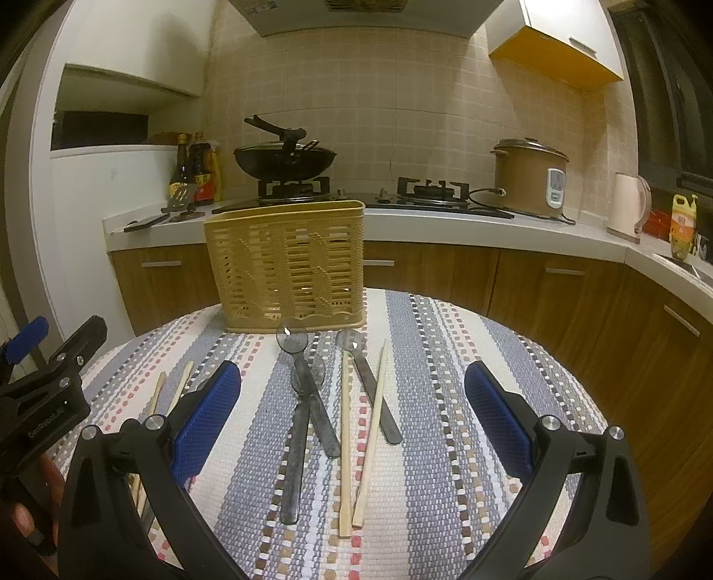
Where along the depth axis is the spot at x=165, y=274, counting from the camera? About 55.9 cm.
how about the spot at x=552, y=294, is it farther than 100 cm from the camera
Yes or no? No.
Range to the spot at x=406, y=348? About 29.7 cm.
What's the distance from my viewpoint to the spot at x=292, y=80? About 84.1 cm.
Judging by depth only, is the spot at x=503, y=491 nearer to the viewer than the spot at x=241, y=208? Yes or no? Yes.
